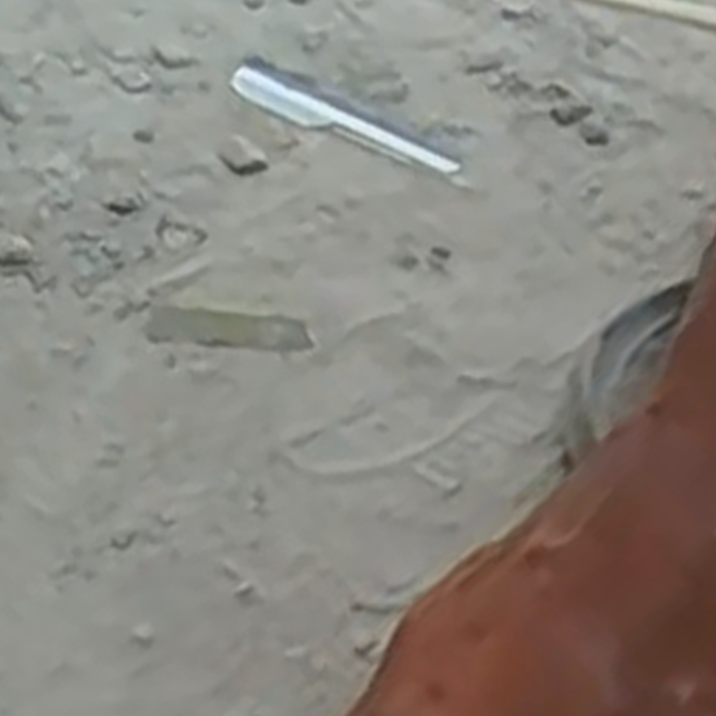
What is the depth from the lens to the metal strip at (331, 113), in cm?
69.6
